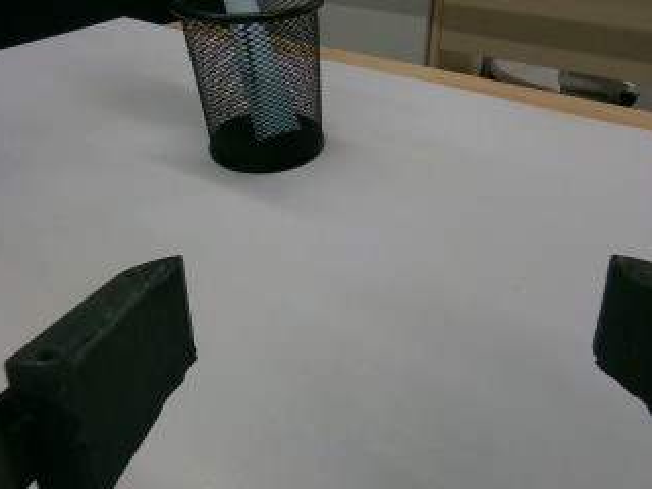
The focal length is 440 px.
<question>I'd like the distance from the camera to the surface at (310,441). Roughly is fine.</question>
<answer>6 inches</answer>
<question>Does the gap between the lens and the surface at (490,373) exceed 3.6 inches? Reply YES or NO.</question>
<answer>YES</answer>
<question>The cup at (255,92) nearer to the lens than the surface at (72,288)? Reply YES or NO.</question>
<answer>NO</answer>
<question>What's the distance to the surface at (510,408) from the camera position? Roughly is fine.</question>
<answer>6 inches</answer>
